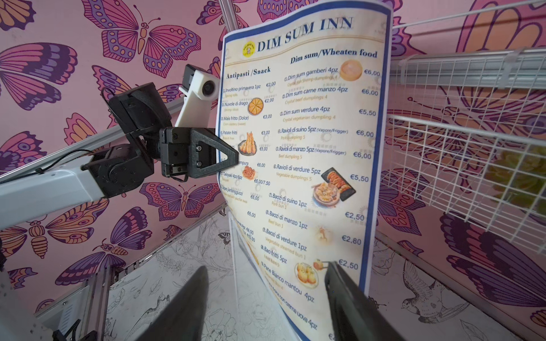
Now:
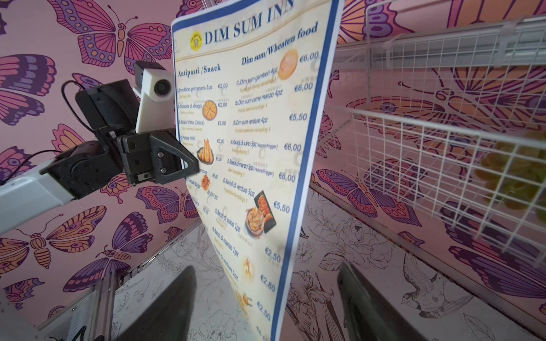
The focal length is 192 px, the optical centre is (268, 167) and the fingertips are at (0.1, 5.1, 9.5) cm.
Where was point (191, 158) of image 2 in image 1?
[232, 150]
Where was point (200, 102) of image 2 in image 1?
[247, 99]
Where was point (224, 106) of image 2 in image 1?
[270, 102]
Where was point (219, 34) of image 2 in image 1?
[271, 43]
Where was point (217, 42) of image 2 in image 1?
[270, 49]
